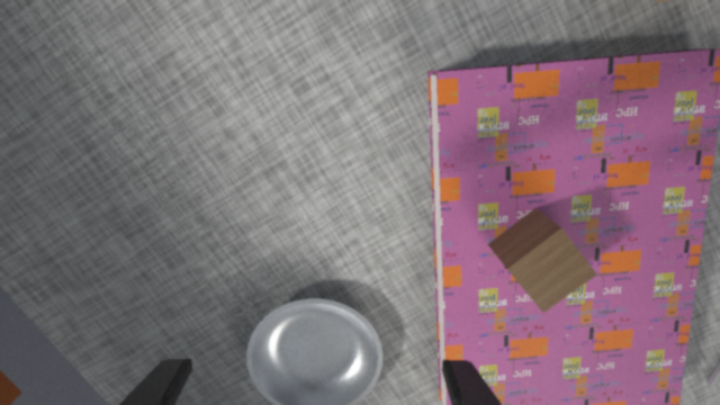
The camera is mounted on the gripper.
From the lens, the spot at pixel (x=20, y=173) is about 26.7 centimeters away.
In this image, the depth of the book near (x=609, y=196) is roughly 25.5 centimeters.
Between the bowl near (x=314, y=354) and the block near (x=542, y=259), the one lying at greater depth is the bowl.
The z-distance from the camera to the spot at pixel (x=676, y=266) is 26.8 centimeters.
